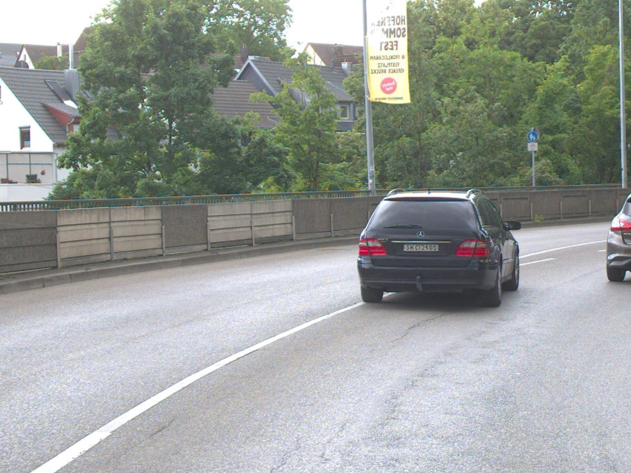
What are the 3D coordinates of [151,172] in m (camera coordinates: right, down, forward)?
(-4.69, -1.83, 45.42)

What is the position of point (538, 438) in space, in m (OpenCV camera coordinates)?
(1.45, 1.30, 10.24)

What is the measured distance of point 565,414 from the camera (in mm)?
11283

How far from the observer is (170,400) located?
11663 mm

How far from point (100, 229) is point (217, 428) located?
14987 mm

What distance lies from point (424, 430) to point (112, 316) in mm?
8407

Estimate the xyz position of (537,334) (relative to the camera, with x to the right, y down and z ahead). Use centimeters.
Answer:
(244, 107, 1736)

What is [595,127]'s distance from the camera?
66027 mm

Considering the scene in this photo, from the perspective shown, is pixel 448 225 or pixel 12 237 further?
pixel 12 237

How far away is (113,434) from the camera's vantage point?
1011 cm

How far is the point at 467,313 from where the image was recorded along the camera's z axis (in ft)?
64.3

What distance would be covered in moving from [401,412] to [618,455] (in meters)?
2.24

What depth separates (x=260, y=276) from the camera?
25617mm

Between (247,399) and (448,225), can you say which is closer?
(247,399)

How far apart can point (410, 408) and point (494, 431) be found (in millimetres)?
1319

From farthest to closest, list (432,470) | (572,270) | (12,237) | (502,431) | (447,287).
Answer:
(572,270) → (12,237) → (447,287) → (502,431) → (432,470)

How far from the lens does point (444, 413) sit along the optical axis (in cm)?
1145

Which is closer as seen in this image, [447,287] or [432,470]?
[432,470]

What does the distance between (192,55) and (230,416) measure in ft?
114

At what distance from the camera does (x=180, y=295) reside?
71.3 feet

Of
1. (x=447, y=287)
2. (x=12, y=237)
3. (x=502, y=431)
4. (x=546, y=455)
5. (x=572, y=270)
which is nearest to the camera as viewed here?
(x=546, y=455)

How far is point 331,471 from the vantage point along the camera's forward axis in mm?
9090

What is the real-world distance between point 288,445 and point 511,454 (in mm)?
1389
